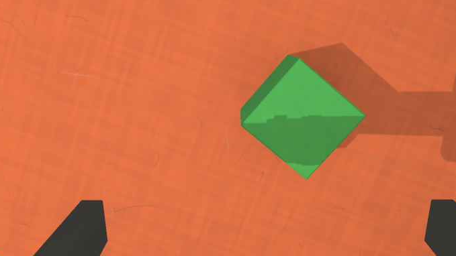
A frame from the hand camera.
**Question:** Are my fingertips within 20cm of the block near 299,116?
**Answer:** yes

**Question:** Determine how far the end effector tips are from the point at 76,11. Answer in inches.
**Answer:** The point at 76,11 sits 7.0in from the gripper's fingertips.

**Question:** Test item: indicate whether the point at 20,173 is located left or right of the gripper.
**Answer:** In the photo, the point at 20,173 is found to the left of the gripper.

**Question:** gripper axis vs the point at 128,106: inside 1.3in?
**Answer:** no

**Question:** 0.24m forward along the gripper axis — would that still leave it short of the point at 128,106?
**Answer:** no

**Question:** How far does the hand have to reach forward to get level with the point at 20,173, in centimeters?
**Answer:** Along the gripper's pointing direction, the point at 20,173 lies ahead of the fingertips by 11.2cm.

